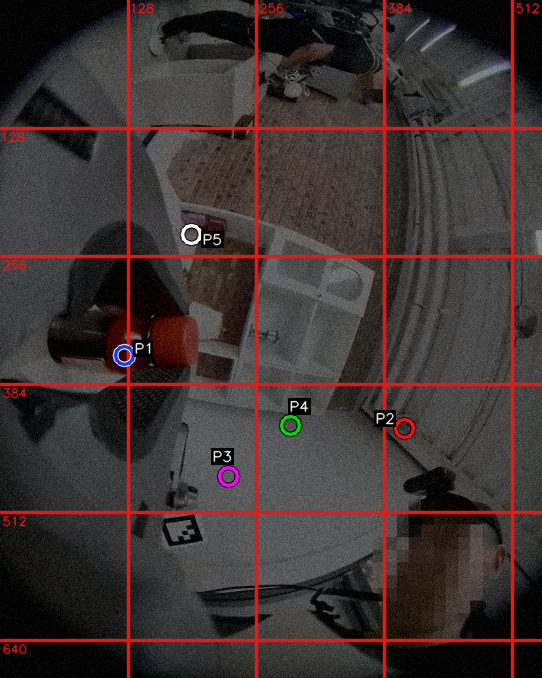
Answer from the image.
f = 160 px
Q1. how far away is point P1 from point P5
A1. About 1.071 m

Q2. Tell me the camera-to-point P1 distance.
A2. About 0.084 m

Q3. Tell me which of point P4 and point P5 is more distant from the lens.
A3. Point P4

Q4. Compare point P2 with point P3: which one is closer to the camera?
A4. Point P3

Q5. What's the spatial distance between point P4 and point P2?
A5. About 1.117 m

